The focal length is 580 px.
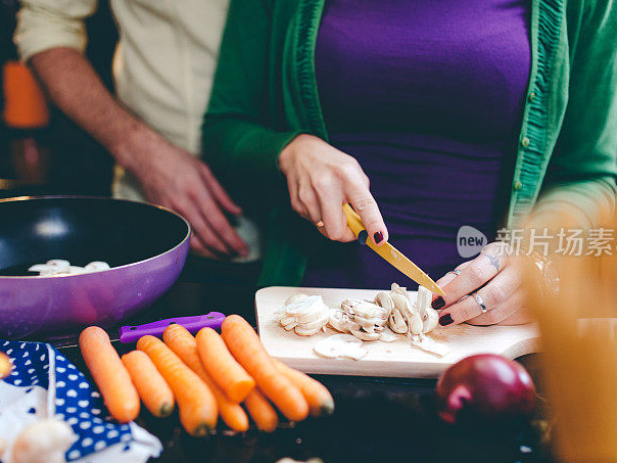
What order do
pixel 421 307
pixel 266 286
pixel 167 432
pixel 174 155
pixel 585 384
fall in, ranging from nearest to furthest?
pixel 585 384, pixel 167 432, pixel 421 307, pixel 266 286, pixel 174 155

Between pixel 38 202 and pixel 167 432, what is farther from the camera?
pixel 38 202

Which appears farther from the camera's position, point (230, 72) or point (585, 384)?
point (230, 72)

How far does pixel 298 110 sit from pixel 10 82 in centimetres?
148

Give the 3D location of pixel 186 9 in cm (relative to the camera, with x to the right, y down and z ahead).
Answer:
(-27, -49, 128)

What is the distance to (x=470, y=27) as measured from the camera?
1.08 meters

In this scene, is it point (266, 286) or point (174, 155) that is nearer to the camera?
point (266, 286)

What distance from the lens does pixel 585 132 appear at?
115cm

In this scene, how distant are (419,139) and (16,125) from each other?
169cm

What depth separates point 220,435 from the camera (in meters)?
0.62

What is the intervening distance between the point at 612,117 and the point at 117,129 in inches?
40.6

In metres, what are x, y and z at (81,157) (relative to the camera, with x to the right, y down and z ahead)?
(-0.79, -0.26, 1.98)

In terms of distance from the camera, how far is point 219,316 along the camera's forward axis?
856 mm

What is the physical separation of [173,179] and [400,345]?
2.15 ft

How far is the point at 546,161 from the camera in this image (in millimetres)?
1163

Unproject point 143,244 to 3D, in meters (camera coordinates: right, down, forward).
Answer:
(-0.29, 0.02, 1.00)

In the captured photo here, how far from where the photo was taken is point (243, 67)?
1218 millimetres

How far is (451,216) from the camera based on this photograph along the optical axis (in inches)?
46.2

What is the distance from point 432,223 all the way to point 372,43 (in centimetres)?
36

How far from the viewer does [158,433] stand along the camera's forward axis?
0.62 m

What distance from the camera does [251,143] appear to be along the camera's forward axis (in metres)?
1.12

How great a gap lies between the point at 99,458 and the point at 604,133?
104 centimetres

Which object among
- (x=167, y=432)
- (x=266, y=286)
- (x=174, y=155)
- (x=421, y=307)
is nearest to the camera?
(x=167, y=432)
